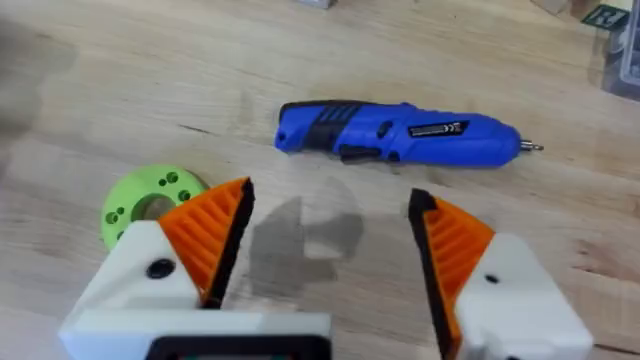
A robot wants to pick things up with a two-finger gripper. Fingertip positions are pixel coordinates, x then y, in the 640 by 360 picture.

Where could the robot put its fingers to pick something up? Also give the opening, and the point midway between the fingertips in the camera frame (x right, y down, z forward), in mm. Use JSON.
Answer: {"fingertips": [[390, 176], [393, 98]], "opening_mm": 72, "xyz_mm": [59, -33, 320]}

